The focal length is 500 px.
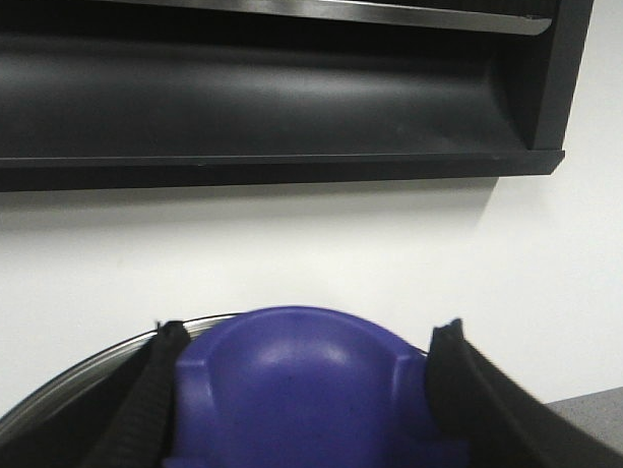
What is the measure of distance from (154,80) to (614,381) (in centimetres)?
66.3

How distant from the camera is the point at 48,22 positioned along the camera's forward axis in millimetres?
332

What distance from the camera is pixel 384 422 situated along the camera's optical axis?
108mm

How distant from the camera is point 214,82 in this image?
0.37m

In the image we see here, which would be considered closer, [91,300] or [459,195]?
[91,300]

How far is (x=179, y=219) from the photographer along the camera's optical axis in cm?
42.0

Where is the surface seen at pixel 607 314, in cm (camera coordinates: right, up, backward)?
(36.4, -9.9, -62.5)

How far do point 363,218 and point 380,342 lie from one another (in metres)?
0.37

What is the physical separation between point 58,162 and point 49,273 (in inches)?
4.67

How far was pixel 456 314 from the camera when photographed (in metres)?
0.55

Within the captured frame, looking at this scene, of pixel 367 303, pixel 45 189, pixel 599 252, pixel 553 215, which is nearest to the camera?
pixel 45 189

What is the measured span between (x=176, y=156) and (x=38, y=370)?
220 millimetres

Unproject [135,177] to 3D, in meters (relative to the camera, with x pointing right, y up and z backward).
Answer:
(-0.118, 0.038, -0.336)

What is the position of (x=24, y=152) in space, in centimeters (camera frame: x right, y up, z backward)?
(-18.1, 5.2, -31.9)

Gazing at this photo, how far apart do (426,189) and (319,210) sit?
113 mm

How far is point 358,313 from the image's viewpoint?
503 millimetres

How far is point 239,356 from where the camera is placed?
109 millimetres

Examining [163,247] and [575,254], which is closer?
[163,247]

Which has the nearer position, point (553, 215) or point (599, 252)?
point (553, 215)

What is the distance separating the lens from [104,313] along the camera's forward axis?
1.370ft

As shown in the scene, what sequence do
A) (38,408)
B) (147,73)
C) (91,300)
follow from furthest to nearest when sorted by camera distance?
(91,300) → (147,73) → (38,408)

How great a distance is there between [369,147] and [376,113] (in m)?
0.03

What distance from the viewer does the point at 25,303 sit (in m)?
0.40
